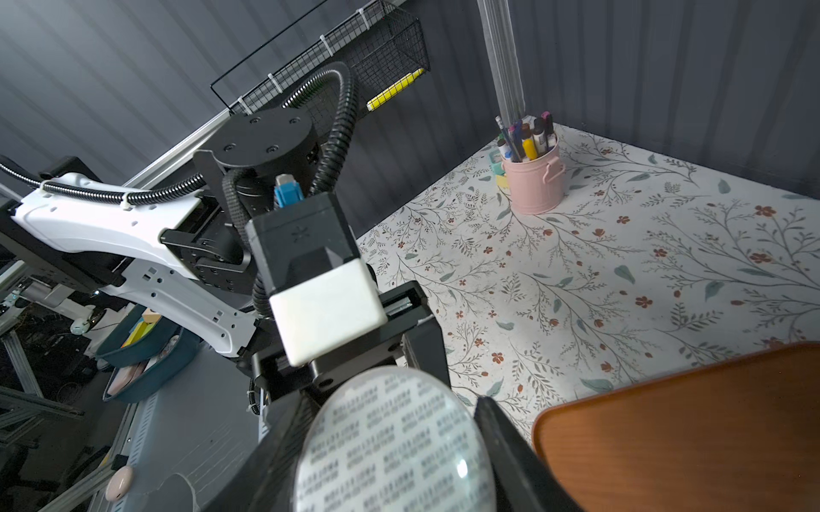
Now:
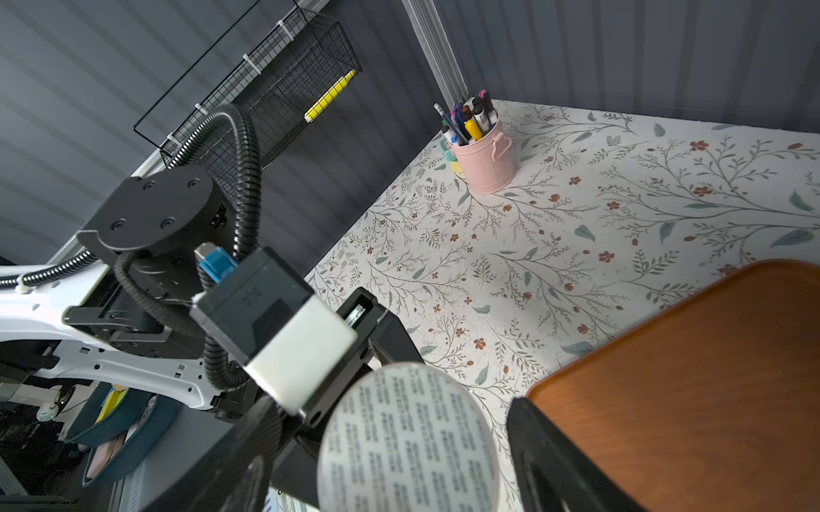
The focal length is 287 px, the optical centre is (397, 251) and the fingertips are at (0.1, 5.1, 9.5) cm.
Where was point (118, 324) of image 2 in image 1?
[207, 250]
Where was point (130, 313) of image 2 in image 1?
[217, 243]
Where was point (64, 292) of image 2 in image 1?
[159, 216]
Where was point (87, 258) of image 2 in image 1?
[188, 187]
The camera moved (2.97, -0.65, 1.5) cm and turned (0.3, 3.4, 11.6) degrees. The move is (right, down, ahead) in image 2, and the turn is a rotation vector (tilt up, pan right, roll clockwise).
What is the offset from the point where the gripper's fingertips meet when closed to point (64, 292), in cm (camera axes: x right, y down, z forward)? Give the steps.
In image 1: (159, 216)
Lens distortion: small
Without the rotation = (159, 216) rotated by (-0.3, -3.4, -11.6) degrees = (127, 269)
Shift in x = 127 - 64 = 63 px
Pixels from centre = 127 - 397 = -270 px
Depth = (focal length · move right - pixels from centre · move ahead) / shift = (287 · 2.97 - (-270) · 1.5) / 63 = (852.39 - (-405)) / 63 = 1257.39 / 63 = 20.0 cm
Right of the camera ≈ -23.2 cm
Down from the camera ≈ 2.7 cm
From the fingertips = (right, down, depth) - fingertips = (-23.2, 2.7, 20.0) - (0.1, 5.1, 9.5) = (-23.3, -2.4, 10.5) cm
Between the fingers? no
